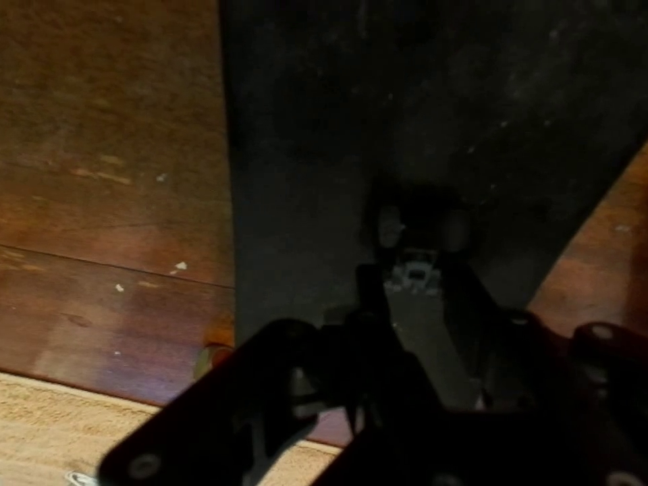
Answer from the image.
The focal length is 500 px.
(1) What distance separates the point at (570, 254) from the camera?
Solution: About 17.8 centimetres.
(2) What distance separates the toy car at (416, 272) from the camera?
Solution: About 16.1 centimetres.
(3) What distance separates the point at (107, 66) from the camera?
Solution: About 13.5 centimetres.
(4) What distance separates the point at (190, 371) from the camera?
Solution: About 28.9 centimetres.
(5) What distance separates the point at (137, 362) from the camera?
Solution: About 28.6 centimetres.
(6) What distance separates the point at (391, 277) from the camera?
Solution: About 16.2 centimetres.
